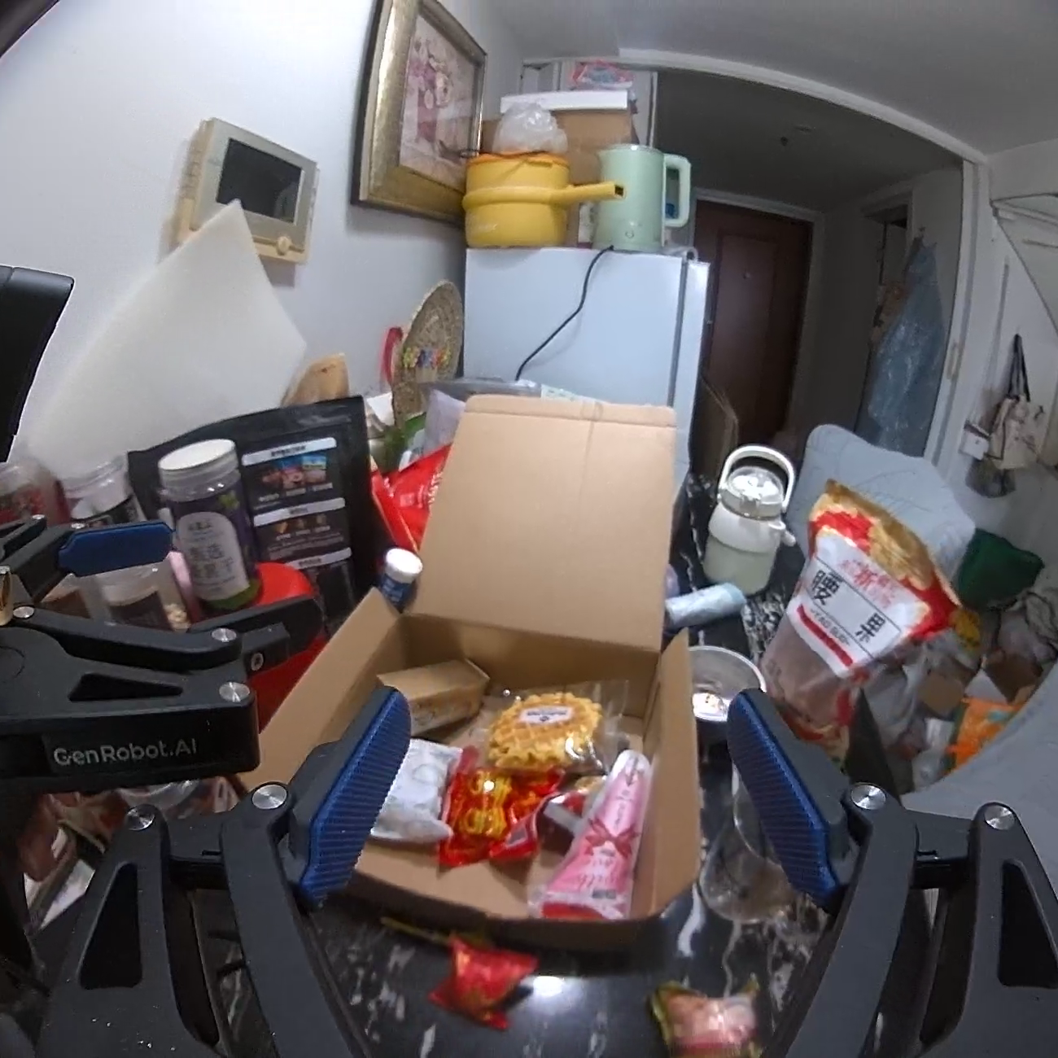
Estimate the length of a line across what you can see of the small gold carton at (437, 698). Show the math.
Physical span ≈ 5.7 cm
Edge pixels: (430, 664), (445, 729)
Span in the image = √((445 - 430)² + (729 - 664)²) = 67 px
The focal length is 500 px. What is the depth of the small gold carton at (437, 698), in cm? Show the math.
Depth = focal length · physical span / span in the image = 500 · 5.7 / 67 = 42.5 cm
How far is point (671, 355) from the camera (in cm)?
97.5
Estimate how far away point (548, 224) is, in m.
0.863
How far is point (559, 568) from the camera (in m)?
0.447
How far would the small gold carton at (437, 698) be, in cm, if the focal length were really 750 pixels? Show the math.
Depth = focal length · physical span / span in the image = 750 · 5.7 / 67 = 63.8 cm
